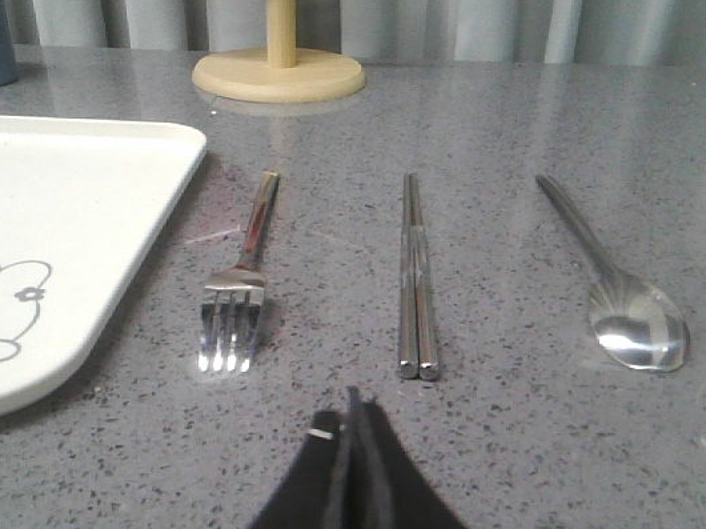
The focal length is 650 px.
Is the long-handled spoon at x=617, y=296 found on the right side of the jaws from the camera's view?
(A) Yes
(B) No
A

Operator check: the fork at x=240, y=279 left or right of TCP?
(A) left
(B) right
A

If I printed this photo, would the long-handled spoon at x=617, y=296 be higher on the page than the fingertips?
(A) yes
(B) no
A

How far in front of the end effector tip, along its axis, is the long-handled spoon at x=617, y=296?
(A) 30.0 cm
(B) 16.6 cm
B

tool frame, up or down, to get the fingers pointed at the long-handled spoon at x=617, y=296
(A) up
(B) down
B

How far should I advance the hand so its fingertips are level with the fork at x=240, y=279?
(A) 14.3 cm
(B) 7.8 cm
A

